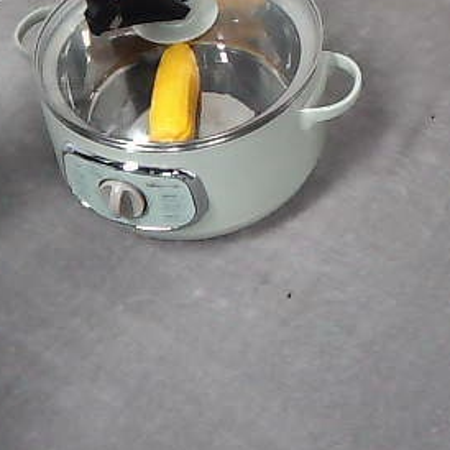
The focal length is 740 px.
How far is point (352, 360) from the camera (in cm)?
55.9
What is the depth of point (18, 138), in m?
0.733
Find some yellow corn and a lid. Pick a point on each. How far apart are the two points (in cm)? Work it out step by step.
Yellow corn: at (176, 84), depth ≈ 63.8 cm
Lid: at (257, 53), depth ≈ 67.2 cm
Offset in the image plane ≈ 7.7 cm
Depth offset = 67.2 - 63.8 = 3.4 cm
Straight-line distance = √(offset in the image plane² + depth offset²) = √(7.7² + 3.4²) = 8.4 cm
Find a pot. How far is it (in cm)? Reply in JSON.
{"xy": [202, 188], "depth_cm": 55.2}
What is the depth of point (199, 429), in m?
0.535
